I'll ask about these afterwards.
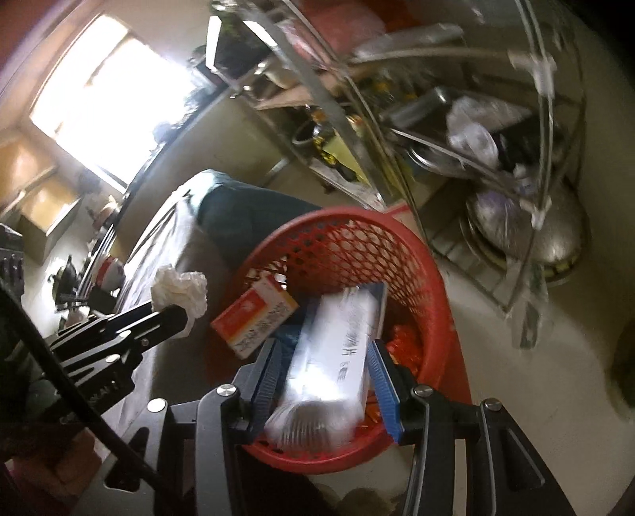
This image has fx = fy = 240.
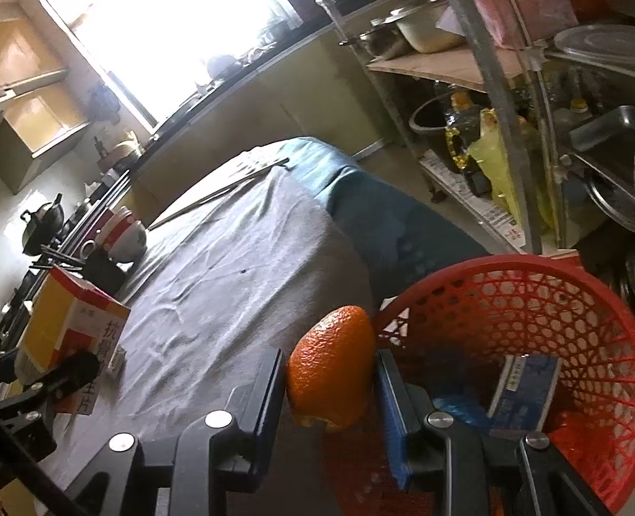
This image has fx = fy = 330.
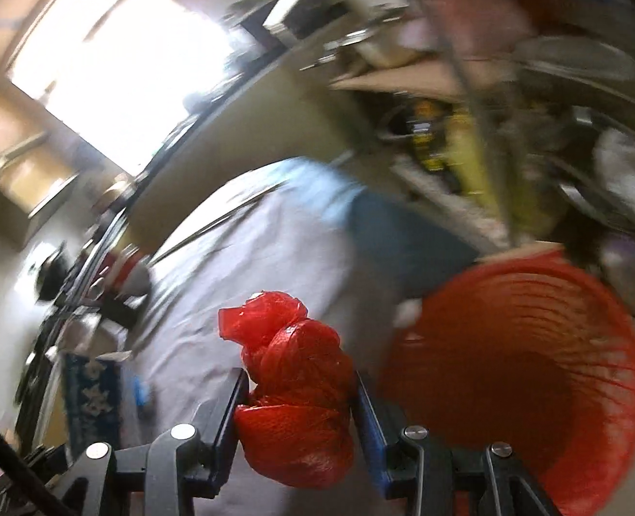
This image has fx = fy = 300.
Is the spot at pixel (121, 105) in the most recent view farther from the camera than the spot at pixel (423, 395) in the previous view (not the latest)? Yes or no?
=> Yes.
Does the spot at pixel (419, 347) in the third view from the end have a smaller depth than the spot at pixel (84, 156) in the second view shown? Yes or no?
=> Yes.
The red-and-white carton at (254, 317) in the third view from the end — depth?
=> 0.231 m.
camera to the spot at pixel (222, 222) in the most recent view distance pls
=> 0.567 m.
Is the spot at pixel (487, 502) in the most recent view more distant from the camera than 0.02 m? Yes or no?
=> Yes.
